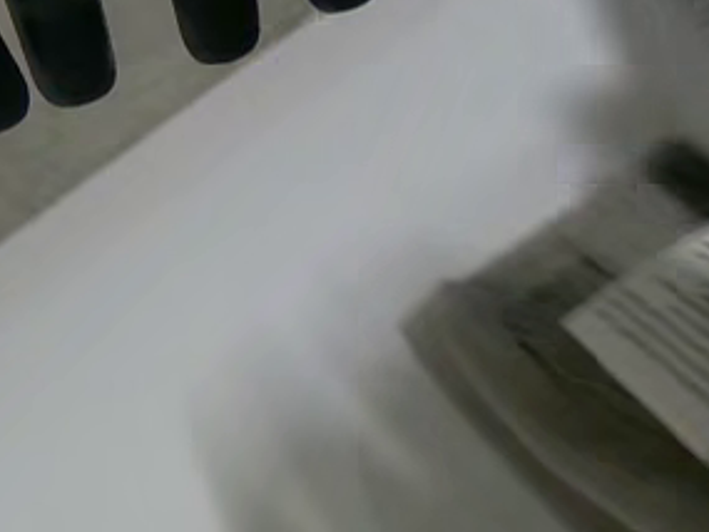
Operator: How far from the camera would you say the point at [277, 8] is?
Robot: Approximately 63.8 cm.
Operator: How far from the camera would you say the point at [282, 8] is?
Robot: Approximately 63.8 cm.
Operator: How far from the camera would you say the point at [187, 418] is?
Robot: Approximately 29.1 cm.
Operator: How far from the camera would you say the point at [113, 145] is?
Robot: Approximately 63.2 cm.
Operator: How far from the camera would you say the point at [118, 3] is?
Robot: Approximately 61.1 cm.
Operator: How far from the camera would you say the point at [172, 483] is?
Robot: Approximately 26.7 cm.
